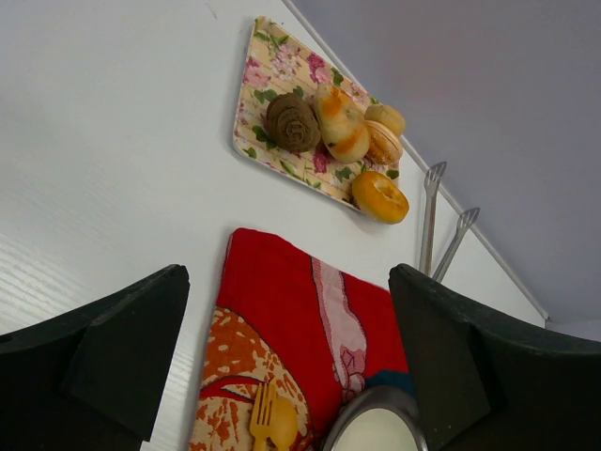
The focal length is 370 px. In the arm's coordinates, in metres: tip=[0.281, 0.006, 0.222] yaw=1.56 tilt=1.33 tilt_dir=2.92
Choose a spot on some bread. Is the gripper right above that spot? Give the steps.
Bread: pixel (345, 133)
Spot straight below the gripper: (134, 320)
Offset right in the picture ≈ 0.195 m
Offset up in the picture ≈ 0.234 m
Picture right, in the arm's axes = (cos(yaw), sin(yaw)) = (cos(1.56), sin(1.56)) = (0.011, 1.000)
Picture up, in the arm's axes = (-sin(yaw), cos(yaw)) = (-1.000, 0.011)
Move = offset right · picture right + offset up · picture up = 0.195 · (0.011, 1.000) + 0.234 · (-1.000, 0.011) = (-0.232, 0.198) m
Target = tip + move = (0.281, 0.006) + (-0.232, 0.198) = (0.049, 0.204) m
Length of the move = √((-0.232)² + 0.198²) = 0.305 m
Lined up (within 0.02 m)? 0.305 ≥ 0.02, so no
